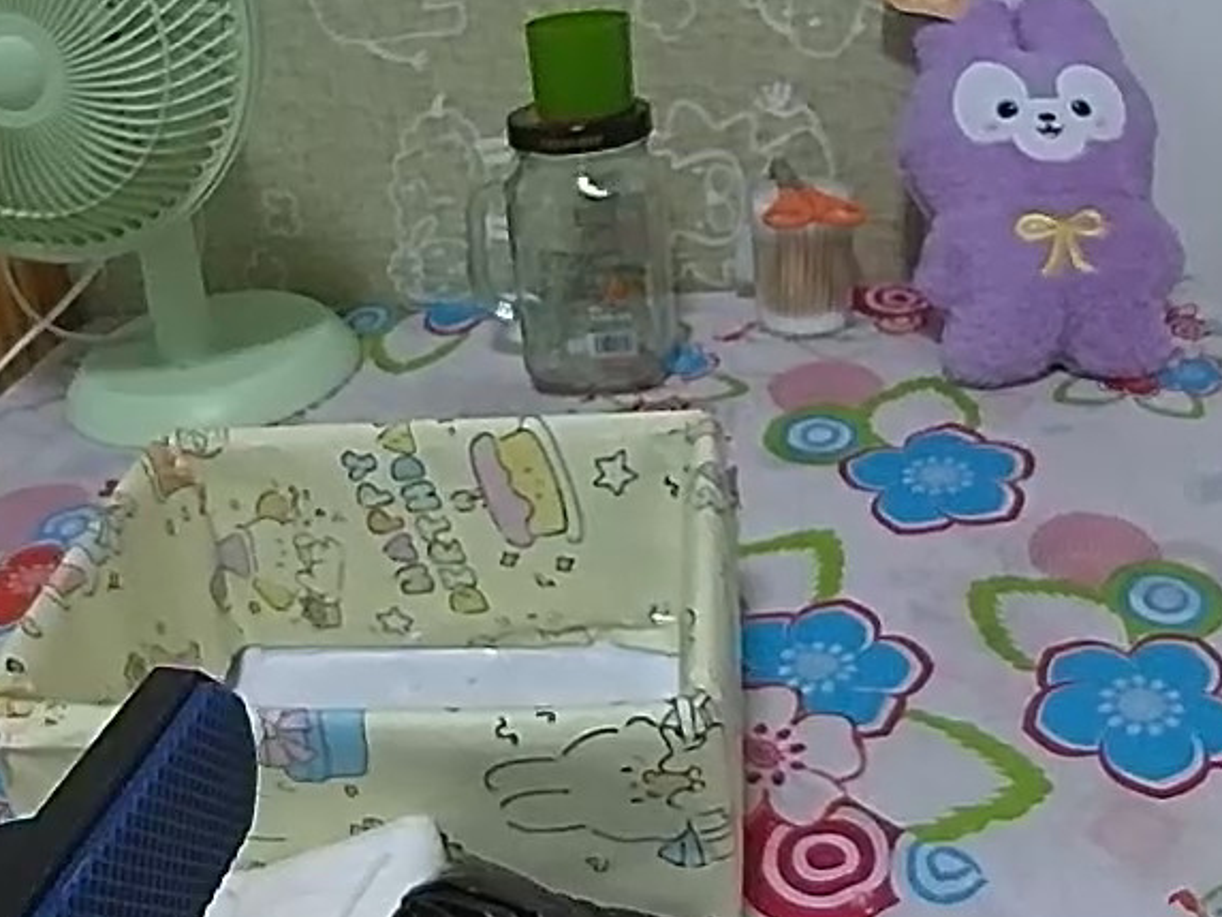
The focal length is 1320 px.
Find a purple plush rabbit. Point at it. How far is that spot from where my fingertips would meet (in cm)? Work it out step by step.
Where the fingertips would meet: at (808, 675), depth ≈ 12.9 cm
Purple plush rabbit: at (1045, 195), depth ≈ 64.6 cm
Ahead = object depth - fingertip depth = 64.6 - 12.9 = 51.7 cm
Right of the fingertips ≈ 12.2 cm
Down from the fingertips ≈ -9.4 cm
Straight-line distance = √(ahead² + right² + down²) = √(51.7² + 12.2² + (-9.4)²) = 53.9 cm
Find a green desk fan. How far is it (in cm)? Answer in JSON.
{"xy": [63, 110], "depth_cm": 51.2}
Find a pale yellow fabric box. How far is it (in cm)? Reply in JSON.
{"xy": [426, 558], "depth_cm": 43.1}
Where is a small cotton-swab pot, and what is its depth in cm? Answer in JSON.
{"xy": [810, 259], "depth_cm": 70.0}
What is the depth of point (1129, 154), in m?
0.663
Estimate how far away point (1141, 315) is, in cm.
64.7
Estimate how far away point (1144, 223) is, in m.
0.657
